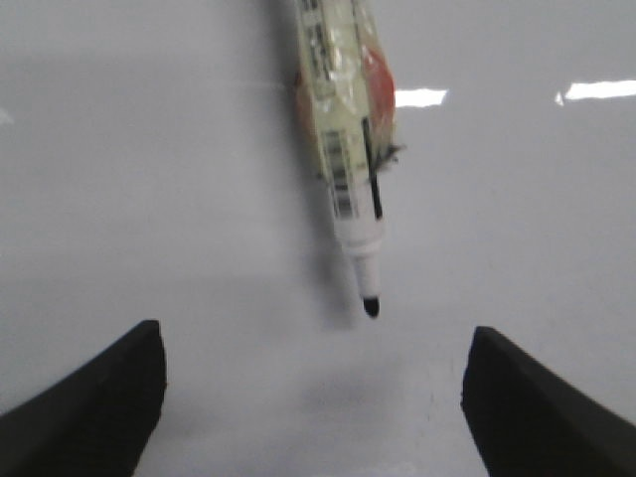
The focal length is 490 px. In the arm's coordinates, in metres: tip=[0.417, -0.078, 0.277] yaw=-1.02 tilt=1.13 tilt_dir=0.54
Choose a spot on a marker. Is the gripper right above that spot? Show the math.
Marker: pixel (345, 93)
Spot straight below the gripper: (301, 475)
Offset right in the picture ≈ 0.005 m
Offset up in the picture ≈ 0.060 m
Picture right, in the arm's axes = (cos(yaw), sin(yaw)) = (cos(-1.02), sin(-1.02)) = (0.523, -0.852)
Picture up, in the arm's axes = (-sin(yaw), cos(yaw)) = (0.852, 0.523)
Move = offset right · picture right + offset up · picture up = 0.005 · (0.523, -0.852) + 0.060 · (0.852, 0.523) = (0.054, 0.027) m
Goal = tip + move = (0.417, -0.078) + (0.054, 0.027) = (0.471, -0.051) m
Length of the move = √(0.054² + 0.027²) = 0.060 m
Lined up (within 0.02 m)? 0.060 ≥ 0.02, so no
